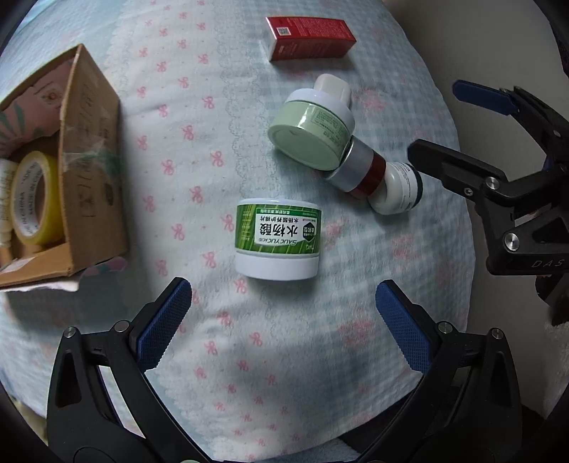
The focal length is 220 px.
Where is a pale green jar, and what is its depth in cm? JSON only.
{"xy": [313, 126], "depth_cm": 15.2}
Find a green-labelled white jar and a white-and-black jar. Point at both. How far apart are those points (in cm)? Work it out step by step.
Green-labelled white jar: pixel (277, 244), depth ≈ 14.5 cm
White-and-black jar: pixel (398, 189), depth ≈ 18.8 cm
Gap in the image plane ≈ 12.2 cm
Depth gap = 18.8 - 14.5 = 4.3 cm
Total distance = √(gap in the image plane² + depth gap²) = √(12.2² + 4.3²) = 12.9 cm
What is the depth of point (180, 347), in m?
0.174
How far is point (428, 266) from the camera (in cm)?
25.3
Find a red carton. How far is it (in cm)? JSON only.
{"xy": [309, 37], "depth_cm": 17.5}
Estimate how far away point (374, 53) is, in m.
0.237
